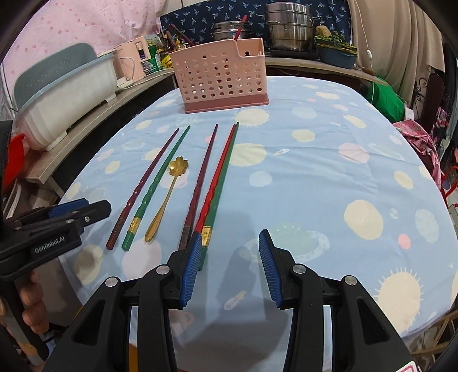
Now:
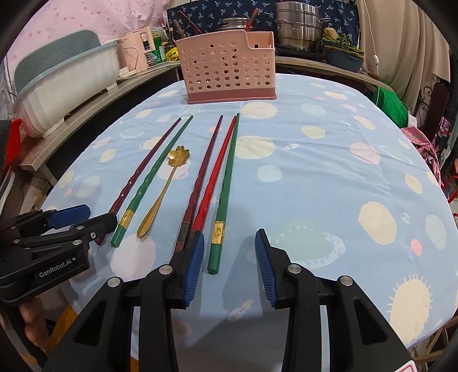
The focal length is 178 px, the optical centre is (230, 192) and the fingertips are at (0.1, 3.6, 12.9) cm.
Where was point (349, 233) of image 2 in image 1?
[334, 231]
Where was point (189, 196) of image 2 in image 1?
[189, 203]
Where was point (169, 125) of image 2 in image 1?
[169, 136]
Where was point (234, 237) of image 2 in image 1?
[229, 238]
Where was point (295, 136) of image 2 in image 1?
[285, 141]
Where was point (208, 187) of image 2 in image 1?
[208, 194]
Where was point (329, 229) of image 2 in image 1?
[315, 227]
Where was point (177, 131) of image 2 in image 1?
[176, 142]
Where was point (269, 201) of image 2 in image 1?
[260, 205]
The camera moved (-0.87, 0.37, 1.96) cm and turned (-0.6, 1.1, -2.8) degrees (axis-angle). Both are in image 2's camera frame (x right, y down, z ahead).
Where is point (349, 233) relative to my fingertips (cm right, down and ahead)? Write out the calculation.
Same point in image 1: (334, 231)
Lens distortion: too large to triangulate
Depth by eye ≈ 11.7 cm
Right of the camera ≈ 9.6 cm
Down from the camera ≈ 3.4 cm
From the fingertips = (right, down, depth) - fingertips = (9.6, 3.4, 11.7) - (0.1, 3.6, 12.9) = (9.5, -0.2, -1.2) cm
Between the fingers? no
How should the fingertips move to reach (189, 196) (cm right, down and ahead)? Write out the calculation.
Same point in image 1: (189, 203)
Lens distortion: small
Corrected for the turn = (189, 203) rotated by (0.6, -1.1, 2.8) degrees = (185, 199)
Shift in x = 185 - 189 = -4 px, too small to triangulate
Depth by eye ≈ 16.2 cm
Right of the camera = (x - centre x) * depth / focal length = (189 - 230) * 16.2 / 178 = -3.7 cm
Down from the camera = (y - centre y) * depth / focal length = (196 - 192) * 16.2 / 178 = 0.4 cm
From the fingertips = (right, down, depth) - fingertips = (-3.7, 0.4, 16.2) - (0.1, 3.6, 12.9) = (-3.8, -3.2, 3.3) cm
Between the fingers? no
